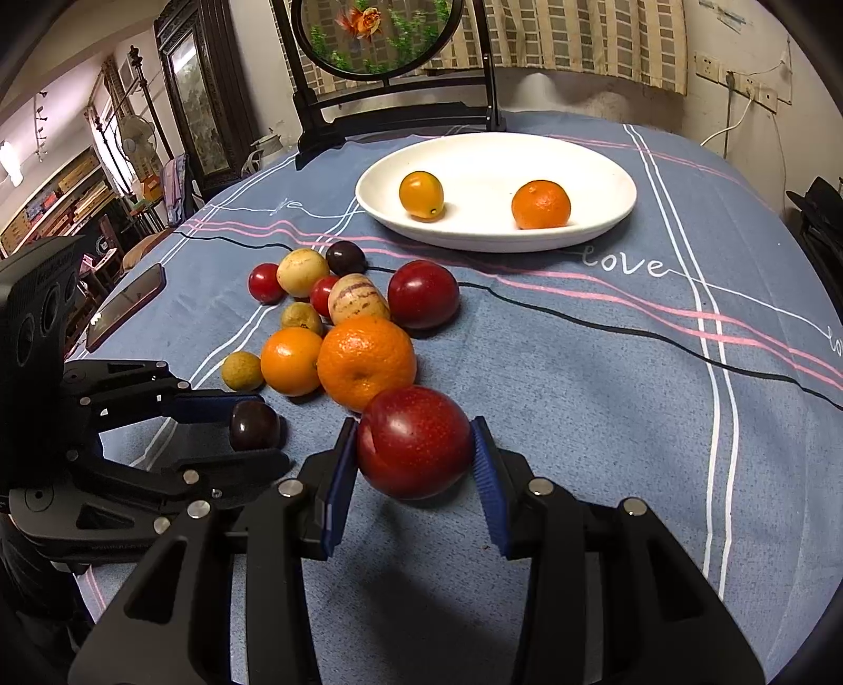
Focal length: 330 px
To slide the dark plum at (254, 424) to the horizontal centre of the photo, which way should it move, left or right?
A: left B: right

B

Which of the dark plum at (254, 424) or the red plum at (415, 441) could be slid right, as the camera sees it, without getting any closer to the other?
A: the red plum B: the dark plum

A

